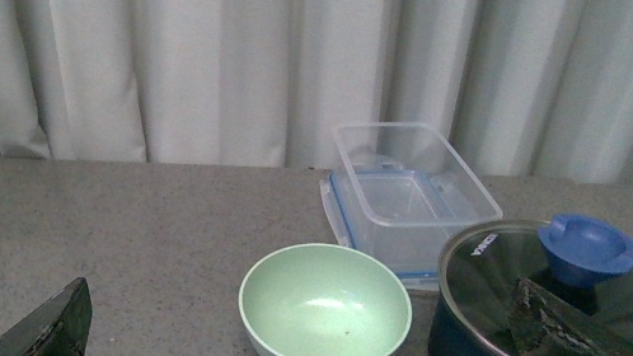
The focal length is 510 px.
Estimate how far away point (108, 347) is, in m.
0.424
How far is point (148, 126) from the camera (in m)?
0.676
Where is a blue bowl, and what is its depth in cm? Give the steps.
Pixel: (587, 252)
Endpoints: (549, 261), (621, 231)
Size in pixels = √((621 - 549)² + (261 - 231)²) = 78 px
True size ≈ 5.1 cm
Depth = focal length · true size / size in pixels = 510 · 5.1 / 78 = 33.3 cm
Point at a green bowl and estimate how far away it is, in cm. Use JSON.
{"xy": [326, 310], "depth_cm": 44.3}
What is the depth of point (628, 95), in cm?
59.6
